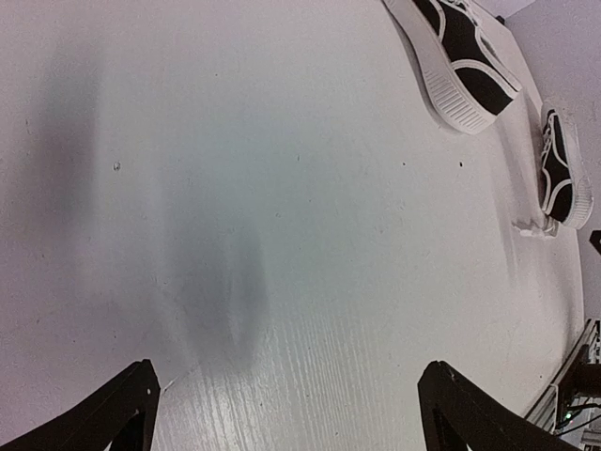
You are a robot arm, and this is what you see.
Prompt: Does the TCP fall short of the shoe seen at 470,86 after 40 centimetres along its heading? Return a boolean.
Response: false

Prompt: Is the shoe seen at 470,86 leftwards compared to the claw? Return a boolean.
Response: false

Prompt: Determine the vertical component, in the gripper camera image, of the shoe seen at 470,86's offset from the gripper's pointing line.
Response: up: 9.2 centimetres

